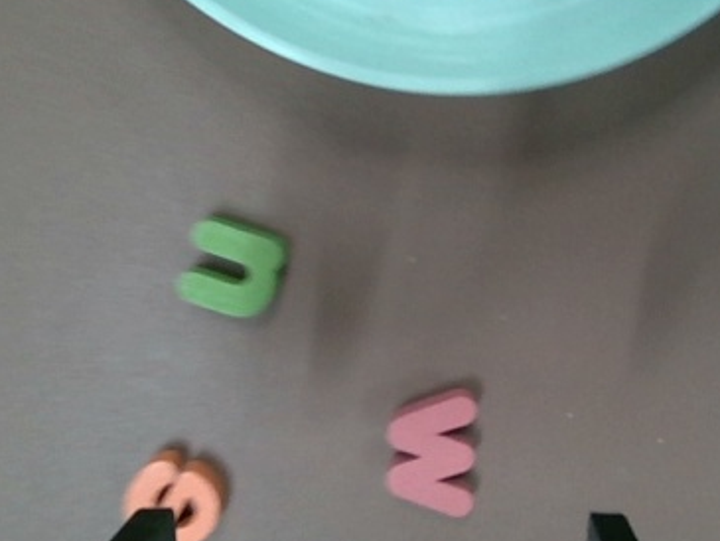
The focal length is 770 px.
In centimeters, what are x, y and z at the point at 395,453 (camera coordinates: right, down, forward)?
(1.1, 5.2, 22.1)

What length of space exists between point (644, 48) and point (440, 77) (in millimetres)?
47

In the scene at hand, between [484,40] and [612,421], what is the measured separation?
0.113m

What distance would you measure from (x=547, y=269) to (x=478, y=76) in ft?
0.200

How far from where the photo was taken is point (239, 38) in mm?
200

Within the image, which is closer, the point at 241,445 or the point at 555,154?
the point at 555,154

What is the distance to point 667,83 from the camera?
19.3 cm

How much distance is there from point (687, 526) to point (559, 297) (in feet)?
0.268

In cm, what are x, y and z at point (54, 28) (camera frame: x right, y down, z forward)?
(-7.8, -6.2, 20.3)

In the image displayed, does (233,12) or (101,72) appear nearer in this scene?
(233,12)

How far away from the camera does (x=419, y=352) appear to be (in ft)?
0.702

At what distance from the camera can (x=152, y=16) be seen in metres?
0.201

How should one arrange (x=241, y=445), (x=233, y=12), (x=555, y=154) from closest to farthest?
1. (x=233, y=12)
2. (x=555, y=154)
3. (x=241, y=445)

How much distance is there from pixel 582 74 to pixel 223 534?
16.3cm

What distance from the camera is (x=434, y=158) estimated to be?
7.96 inches

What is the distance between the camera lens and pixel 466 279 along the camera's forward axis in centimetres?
20.8

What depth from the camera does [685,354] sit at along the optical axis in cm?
20.8

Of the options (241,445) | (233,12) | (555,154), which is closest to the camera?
(233,12)

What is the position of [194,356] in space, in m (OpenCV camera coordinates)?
(-0.045, 0.024, 0.219)

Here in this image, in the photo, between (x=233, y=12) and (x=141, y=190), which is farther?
(x=141, y=190)

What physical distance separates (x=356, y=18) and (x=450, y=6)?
24 mm

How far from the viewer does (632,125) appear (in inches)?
7.72

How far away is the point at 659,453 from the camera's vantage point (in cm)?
21.5
